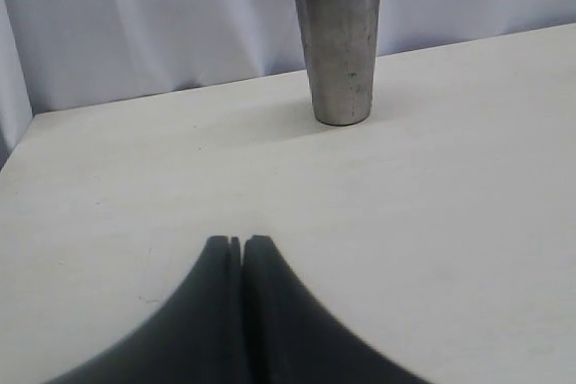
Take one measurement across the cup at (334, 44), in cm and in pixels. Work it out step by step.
Actual span ≈ 7.2 cm
Edge pixels: (302, 41), (375, 49)
Apparent span = √((375 − 302)² + (49 − 41)²) = 73 px
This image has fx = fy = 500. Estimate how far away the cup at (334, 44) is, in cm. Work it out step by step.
Distance = focal length × actual span / apparent span = 500 × 7.2 / 73 = 49.3 cm
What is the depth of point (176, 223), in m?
0.440
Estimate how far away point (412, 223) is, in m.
0.391
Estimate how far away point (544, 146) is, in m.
0.444
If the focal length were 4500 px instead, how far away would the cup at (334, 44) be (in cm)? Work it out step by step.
Distance = focal length × actual span / apparent span = 4500 × 7.2 / 73 = 443.8 cm
